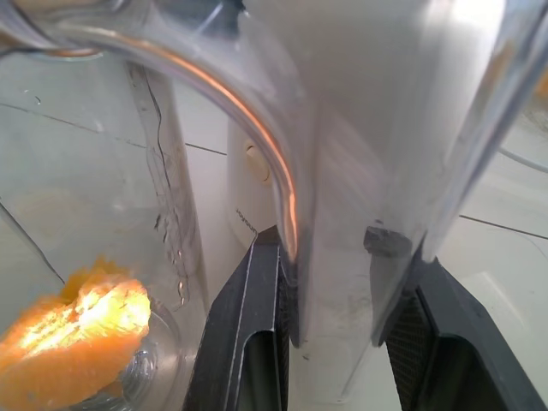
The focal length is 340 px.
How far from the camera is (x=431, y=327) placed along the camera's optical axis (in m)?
0.061

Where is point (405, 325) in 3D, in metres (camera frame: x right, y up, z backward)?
(0.027, -0.024, -0.067)

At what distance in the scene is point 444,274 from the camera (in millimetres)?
69

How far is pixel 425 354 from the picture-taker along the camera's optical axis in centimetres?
6.2

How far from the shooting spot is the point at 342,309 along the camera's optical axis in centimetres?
7.4

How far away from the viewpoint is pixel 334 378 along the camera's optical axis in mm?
94

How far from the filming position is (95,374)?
10.5 centimetres

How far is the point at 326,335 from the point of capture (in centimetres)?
7.9

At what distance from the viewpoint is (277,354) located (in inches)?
2.51

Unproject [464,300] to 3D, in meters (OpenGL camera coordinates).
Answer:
(0.038, -0.018, -0.065)

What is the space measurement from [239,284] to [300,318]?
2.0cm

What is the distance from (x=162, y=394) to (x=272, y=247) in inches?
4.33

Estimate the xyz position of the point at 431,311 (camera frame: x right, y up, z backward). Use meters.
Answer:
(0.030, -0.020, -0.062)

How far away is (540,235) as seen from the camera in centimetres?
24.1

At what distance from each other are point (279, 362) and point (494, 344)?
39 mm
